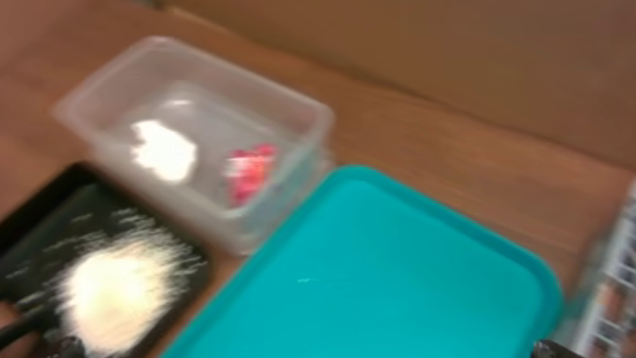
> The spot at pixel x=240, y=132 closer than 330 mm to the lens? Reply YES or NO.
NO
> Judging by depth only, is the spot at pixel x=233, y=159 nearer to the viewer than the spot at pixel x=500, y=299? Reply YES or NO.
NO
> What's the as-the-crow-flies distance from the spot at pixel x=233, y=159 to the spot at pixel x=534, y=114 in mm? A rough figure will do.
399
> What's the distance to the spot at pixel x=565, y=96 from the camera position in mm? A rough figure will do.
562
> Quick sanity check: the spot at pixel x=534, y=114 more than 1100 mm out from the camera? Reply YES or NO.
NO
